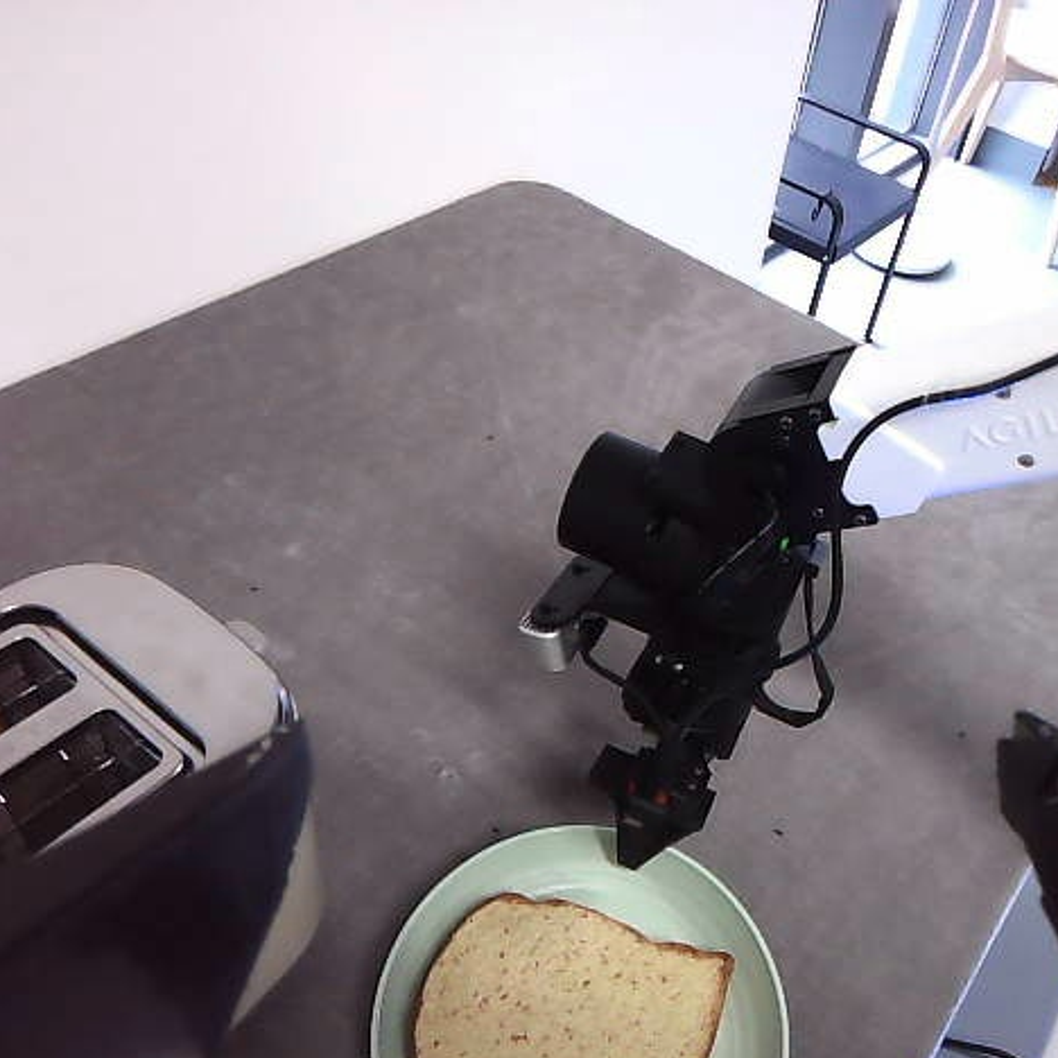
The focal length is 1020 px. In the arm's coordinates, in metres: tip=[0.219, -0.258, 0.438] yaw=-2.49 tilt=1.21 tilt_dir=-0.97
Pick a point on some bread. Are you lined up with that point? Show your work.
Bread: pixel (566, 995)
Where the gripper would land if lowered vertically: below the picture
Offset right in the picture ~ 0.004 m
Offset up in the picture ~ 0.163 m
Picture right, in the arm's axes = (cos(yaw), sin(yaw)) = (cos(-2.49), sin(-2.49)) = (-0.795, -0.606)
Picture up, in the arm's axes = (-sin(yaw), cos(yaw)) = (0.606, -0.795)
Move = offset right * picture right + offset up * picture up = 0.004 * (-0.795, -0.606) + 0.163 * (0.606, -0.795) = (0.096, -0.132) m
New position = tip + move = (0.219, -0.258) + (0.096, -0.132) = (0.315, -0.390) m
Distance to move = sqrt(0.096**2 + (-0.132)**2) = 0.163 m
Lined up (within 0.02 m)? 0.163 >= 0.02, so no
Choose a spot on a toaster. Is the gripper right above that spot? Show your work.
Toaster: pixel (80, 701)
Where the gripper would land if lowered vertically: below the picture
Offset right in the picture ~ -0.200 m
Offset up in the picture ~ 0.193 m
Picture right, in the arm's axes = (cos(yaw), sin(yaw)) = (cos(-2.49), sin(-2.49)) = (-0.795, -0.606)
Picture up, in the arm's axes = (-sin(yaw), cos(yaw)) = (0.606, -0.795)
Move = offset right * picture right + offset up * picture up = -0.200 * (-0.795, -0.606) + 0.193 * (0.606, -0.795) = (0.276, -0.032) m
New position = tip + move = (0.219, -0.258) + (0.276, -0.032) = (0.495, -0.290) m
Distance to move = sqrt(0.276**2 + (-0.032)**2) = 0.278 m
Lined up (within 0.02 m)? 0.278 >= 0.02, so no
